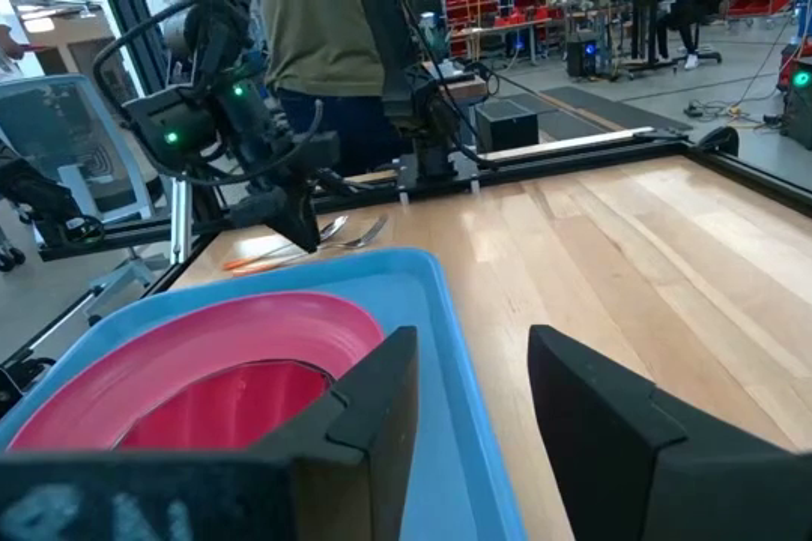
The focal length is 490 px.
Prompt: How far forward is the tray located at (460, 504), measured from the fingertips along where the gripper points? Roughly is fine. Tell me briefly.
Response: 11 cm along the approach axis.

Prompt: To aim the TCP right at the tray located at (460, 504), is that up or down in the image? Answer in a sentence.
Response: That's a move down.

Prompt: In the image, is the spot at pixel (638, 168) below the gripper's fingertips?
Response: No.

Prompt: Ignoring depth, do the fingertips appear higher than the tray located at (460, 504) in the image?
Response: Yes.

